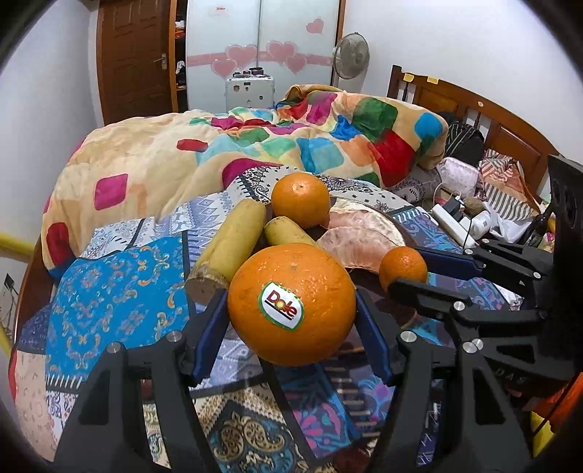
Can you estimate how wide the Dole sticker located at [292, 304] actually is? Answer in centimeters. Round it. 2 cm
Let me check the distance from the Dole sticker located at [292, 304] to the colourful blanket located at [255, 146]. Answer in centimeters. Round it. 52 cm
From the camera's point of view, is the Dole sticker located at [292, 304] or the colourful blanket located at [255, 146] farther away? the colourful blanket
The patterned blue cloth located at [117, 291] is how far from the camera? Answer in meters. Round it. 0.17 m
